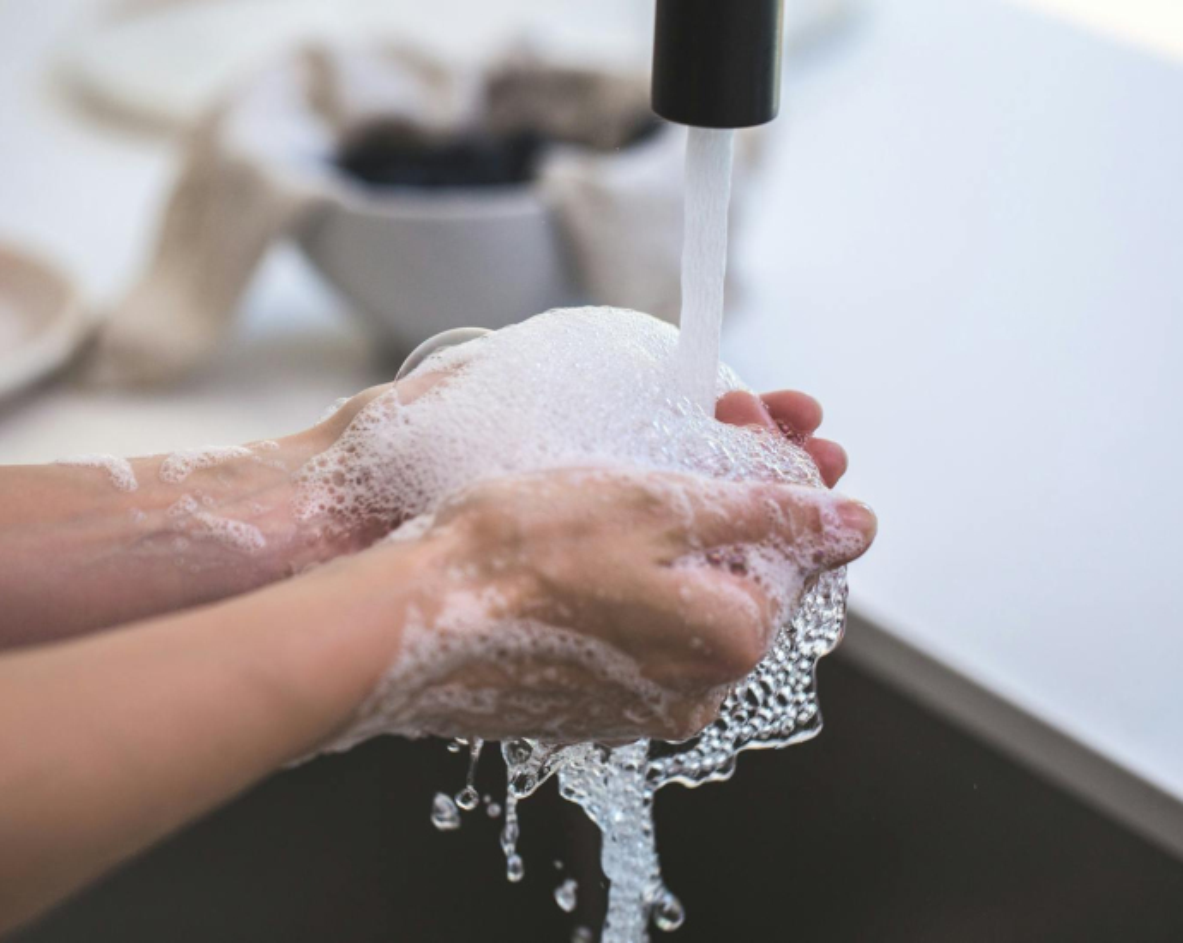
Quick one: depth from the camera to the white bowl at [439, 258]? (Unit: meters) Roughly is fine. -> 1.02 m
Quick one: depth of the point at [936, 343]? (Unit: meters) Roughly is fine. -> 1.11 m
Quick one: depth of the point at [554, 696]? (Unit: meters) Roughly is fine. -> 0.70 m
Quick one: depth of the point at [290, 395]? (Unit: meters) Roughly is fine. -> 1.09 m
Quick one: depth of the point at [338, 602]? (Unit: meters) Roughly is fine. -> 0.66 m
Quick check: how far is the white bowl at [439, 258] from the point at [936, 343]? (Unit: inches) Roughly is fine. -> 10 in
